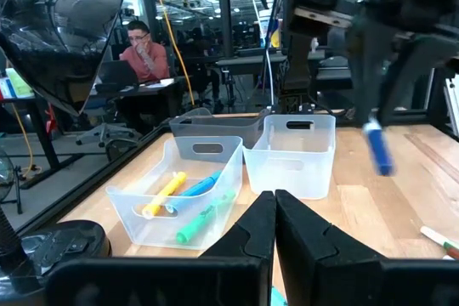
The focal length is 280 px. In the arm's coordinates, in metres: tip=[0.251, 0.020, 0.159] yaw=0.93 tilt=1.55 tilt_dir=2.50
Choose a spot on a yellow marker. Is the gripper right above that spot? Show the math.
Yellow marker: pixel (150, 211)
Spot straight below the gripper: below the picture
Offset right in the picture ~ -0.133 m
Offset up in the picture ~ 0.179 m
Picture right, in the arm's axes = (cos(yaw), sin(yaw)) = (cos(0.93), sin(0.93)) = (0.598, 0.802)
Picture up, in the arm's axes = (-sin(yaw), cos(yaw)) = (-0.802, 0.598)
Move = offset right * picture right + offset up * picture up = -0.133 * (0.598, 0.802) + 0.179 * (-0.802, 0.598) = (-0.223, 0.000) m
Target = tip + move = (0.251, 0.020) + (-0.223, 0.000) = (0.028, 0.020) m
Distance to move = sqrt((-0.223)**2 + 0.000**2) = 0.223 m
Lined up (within 0.02 m)? 0.223 >= 0.02, so no
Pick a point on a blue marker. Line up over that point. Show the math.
Blue marker: pixel (182, 201)
Spot straight below the gripper: below the picture
Offset right in the picture ~ -0.090 m
Offset up in the picture ~ 0.172 m
Picture right, in the arm's axes = (cos(yaw), sin(yaw)) = (cos(0.93), sin(0.93)) = (0.598, 0.802)
Picture up, in the arm's axes = (-sin(yaw), cos(yaw)) = (-0.802, 0.598)
Move = offset right * picture right + offset up * picture up = -0.090 * (0.598, 0.802) + 0.172 * (-0.802, 0.598) = (-0.192, 0.031) m
Target = tip + move = (0.251, 0.020) + (-0.192, 0.031) = (0.059, 0.051) m
Distance to move = sqrt((-0.192)**2 + 0.031**2) = 0.194 m
Lined up already (within 0.02 m)? 0.194 >= 0.02, so no
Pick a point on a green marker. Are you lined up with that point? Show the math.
Green marker: pixel (201, 221)
Spot straight below the gripper: below the picture
Offset right in the picture ~ -0.073 m
Offset up in the picture ~ 0.179 m
Picture right, in the arm's axes = (cos(yaw), sin(yaw)) = (cos(0.93), sin(0.93)) = (0.598, 0.802)
Picture up, in the arm's axes = (-sin(yaw), cos(yaw)) = (-0.802, 0.598)
Move = offset right * picture right + offset up * picture up = -0.073 * (0.598, 0.802) + 0.179 * (-0.802, 0.598) = (-0.187, 0.048) m
Target = tip + move = (0.251, 0.020) + (-0.187, 0.048) = (0.064, 0.068) m
Distance to move = sqrt((-0.187)**2 + 0.048**2) = 0.193 m
Lined up (within 0.02 m)? 0.193 >= 0.02, so no
